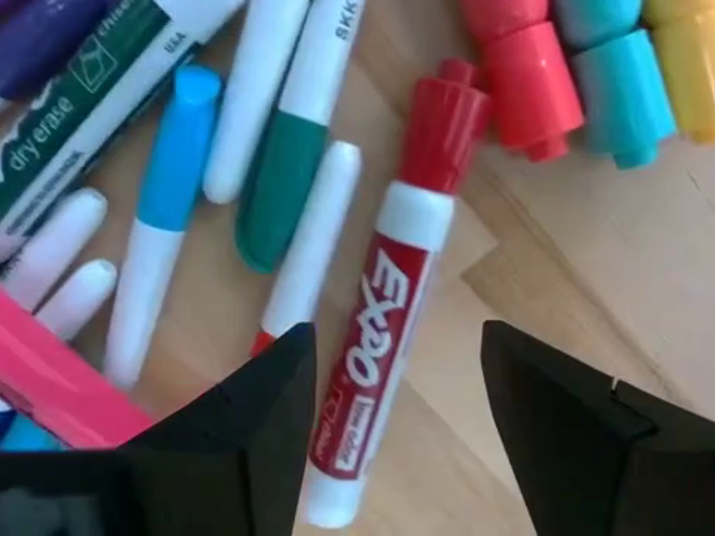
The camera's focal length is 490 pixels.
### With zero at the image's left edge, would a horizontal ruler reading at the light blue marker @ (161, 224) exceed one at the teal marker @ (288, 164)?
no

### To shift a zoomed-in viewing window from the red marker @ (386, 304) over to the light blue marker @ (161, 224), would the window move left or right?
left

